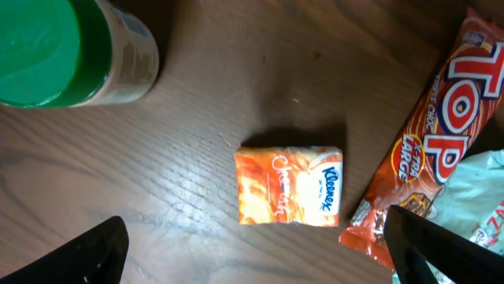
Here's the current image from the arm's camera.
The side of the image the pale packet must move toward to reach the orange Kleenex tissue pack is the left.
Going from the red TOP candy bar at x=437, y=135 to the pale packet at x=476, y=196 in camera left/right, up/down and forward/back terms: 27 mm right, 39 mm down and 2 mm forward.
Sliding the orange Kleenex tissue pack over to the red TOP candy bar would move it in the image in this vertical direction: up.
